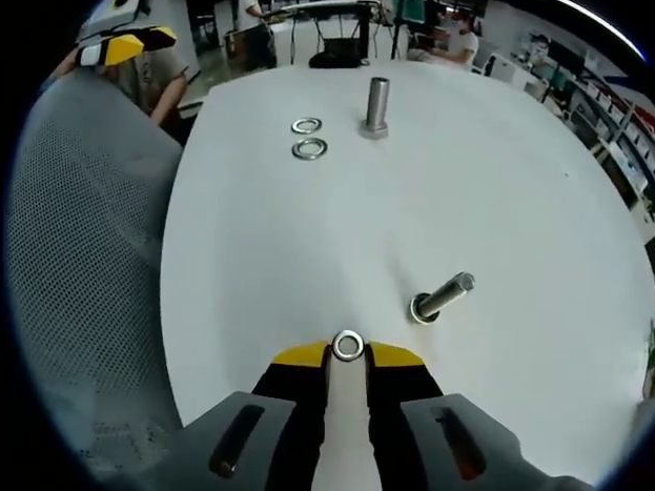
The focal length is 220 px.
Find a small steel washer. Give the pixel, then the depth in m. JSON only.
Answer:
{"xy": [349, 345], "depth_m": 0.123}

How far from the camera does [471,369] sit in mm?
109

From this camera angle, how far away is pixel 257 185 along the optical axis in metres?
0.192

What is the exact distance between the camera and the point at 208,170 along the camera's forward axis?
0.210 metres

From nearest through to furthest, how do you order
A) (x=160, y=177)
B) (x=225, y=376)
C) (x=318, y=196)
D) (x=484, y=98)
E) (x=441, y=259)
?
1. (x=225, y=376)
2. (x=441, y=259)
3. (x=318, y=196)
4. (x=160, y=177)
5. (x=484, y=98)

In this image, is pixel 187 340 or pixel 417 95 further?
pixel 417 95

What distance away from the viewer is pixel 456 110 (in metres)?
0.272

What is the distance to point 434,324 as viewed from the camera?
0.127 meters

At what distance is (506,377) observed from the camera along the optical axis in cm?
10.0

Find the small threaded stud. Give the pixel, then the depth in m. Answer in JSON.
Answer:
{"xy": [446, 297], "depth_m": 0.091}

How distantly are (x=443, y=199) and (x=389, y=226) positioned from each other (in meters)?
0.063

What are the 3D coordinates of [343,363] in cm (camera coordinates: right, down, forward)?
(0.9, 7.0, 12.0)

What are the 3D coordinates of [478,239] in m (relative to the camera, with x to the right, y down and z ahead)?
(0.126, -0.005, 0.156)

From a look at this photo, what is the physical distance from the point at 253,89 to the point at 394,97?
0.826 feet

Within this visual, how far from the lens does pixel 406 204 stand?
0.572 feet

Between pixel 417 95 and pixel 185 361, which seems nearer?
pixel 185 361

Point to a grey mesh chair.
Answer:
(82,256)

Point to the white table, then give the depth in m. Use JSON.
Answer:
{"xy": [251, 256], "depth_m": 0.157}

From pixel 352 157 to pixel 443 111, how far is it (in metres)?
0.202

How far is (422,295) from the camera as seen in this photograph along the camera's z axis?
0.416 feet

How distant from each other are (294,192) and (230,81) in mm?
432
